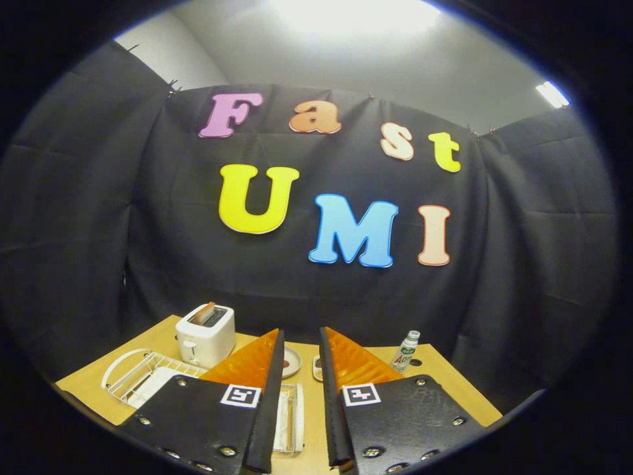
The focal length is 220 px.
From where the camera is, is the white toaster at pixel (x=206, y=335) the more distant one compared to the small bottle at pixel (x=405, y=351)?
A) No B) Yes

A) No

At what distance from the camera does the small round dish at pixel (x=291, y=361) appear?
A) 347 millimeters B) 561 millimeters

B) 561 millimeters

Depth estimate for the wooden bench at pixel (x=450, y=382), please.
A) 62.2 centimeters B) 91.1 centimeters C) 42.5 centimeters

C) 42.5 centimeters

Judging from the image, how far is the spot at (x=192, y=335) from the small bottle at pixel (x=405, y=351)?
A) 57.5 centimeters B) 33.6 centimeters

A) 57.5 centimeters

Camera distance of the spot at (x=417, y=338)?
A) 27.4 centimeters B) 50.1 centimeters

B) 50.1 centimeters

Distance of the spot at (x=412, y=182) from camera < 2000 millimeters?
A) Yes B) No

A) Yes

